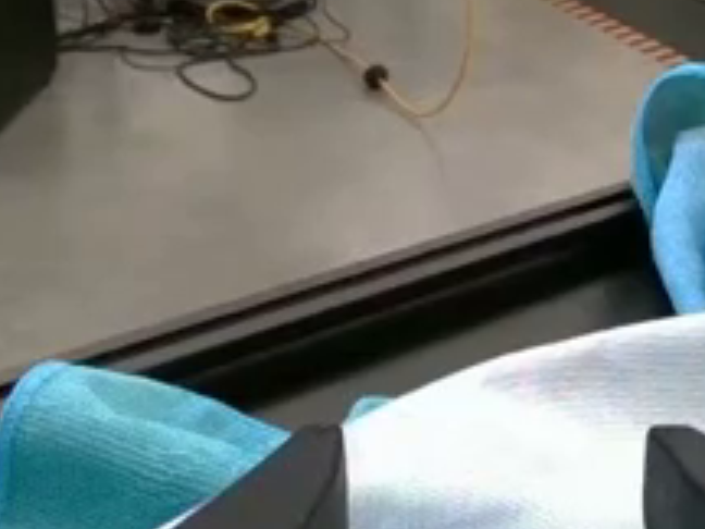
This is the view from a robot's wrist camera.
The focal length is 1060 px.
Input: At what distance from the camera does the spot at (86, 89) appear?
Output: 261.3 centimeters
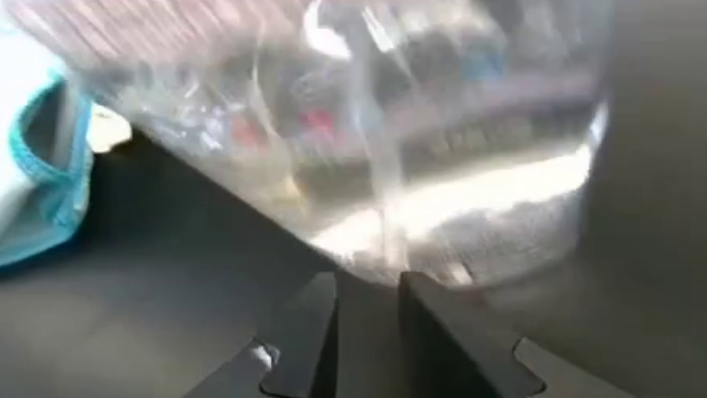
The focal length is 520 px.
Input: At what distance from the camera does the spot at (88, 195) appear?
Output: 20.4 centimeters
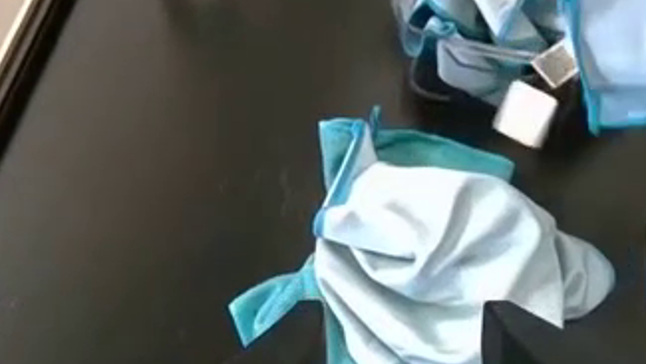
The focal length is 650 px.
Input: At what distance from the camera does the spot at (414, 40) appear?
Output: 49.6 centimeters
